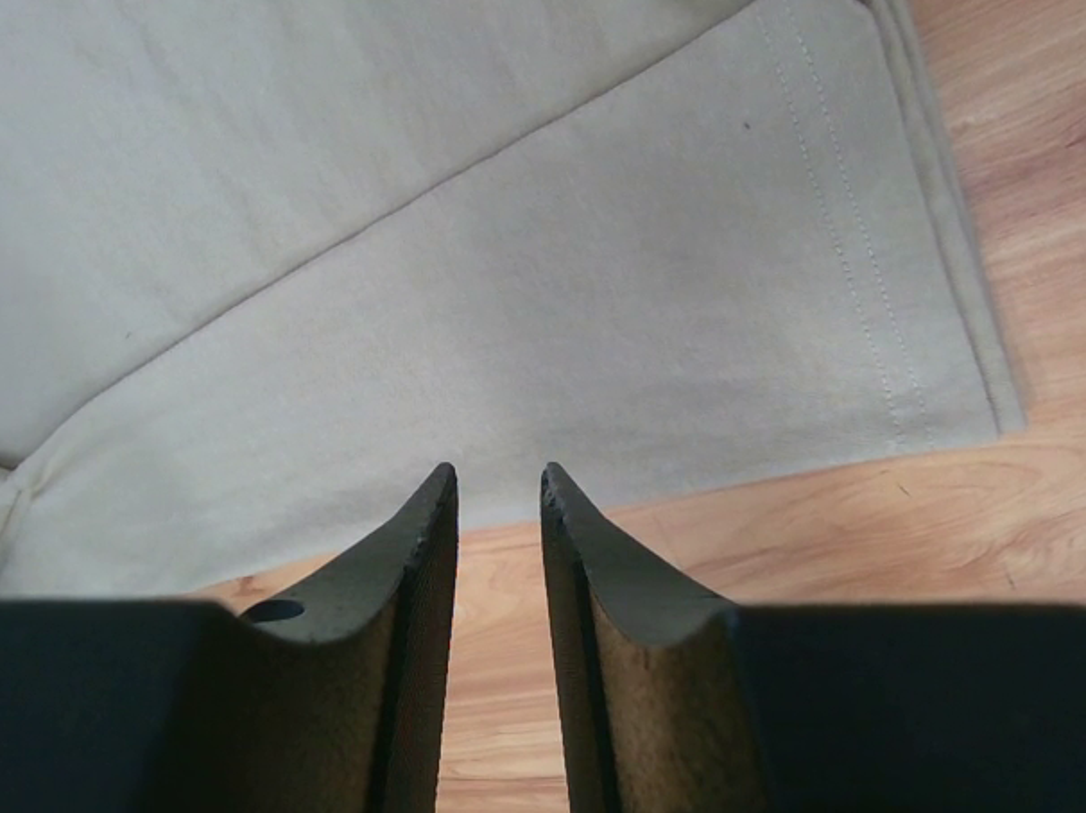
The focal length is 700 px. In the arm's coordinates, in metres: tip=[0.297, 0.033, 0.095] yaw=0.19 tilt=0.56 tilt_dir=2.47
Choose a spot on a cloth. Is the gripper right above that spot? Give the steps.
Cloth: pixel (343, 228)
Going straight down, the gripper lands at: (599, 350)
Gap right in the image ≈ -0.089 m
Gap up in the image ≈ 0.031 m
Image right, in the arm's axes = (cos(yaw), sin(yaw)) = (cos(0.19), sin(0.19)) = (0.982, 0.189)
Image up, in the arm's axes = (-sin(yaw), cos(yaw)) = (-0.189, 0.982)
Move = gap right × image right + gap up × image up = -0.089 × (0.982, 0.189) + 0.031 × (-0.189, 0.982) = (-0.093, 0.014) m
New position = tip + move = (0.297, 0.033) + (-0.093, 0.014) = (0.204, 0.047) m
Distance to move = √((-0.093)² + 0.014²) = 0.094 m
Lined up (within 0.02 m)? 0.094 ≥ 0.02, so no
